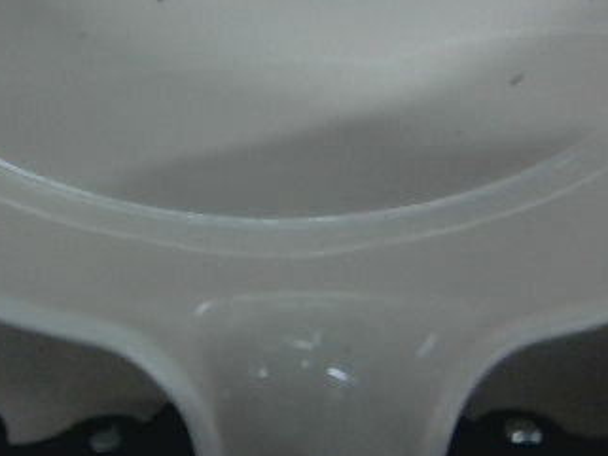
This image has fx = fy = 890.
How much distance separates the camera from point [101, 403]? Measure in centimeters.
About 19.3 centimeters
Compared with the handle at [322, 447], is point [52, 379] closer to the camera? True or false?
False
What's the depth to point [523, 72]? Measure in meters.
About 0.184 meters
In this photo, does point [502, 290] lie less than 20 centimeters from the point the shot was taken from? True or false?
True
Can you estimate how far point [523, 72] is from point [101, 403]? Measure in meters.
About 0.113 meters
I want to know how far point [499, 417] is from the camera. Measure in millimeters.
About 118 millimeters
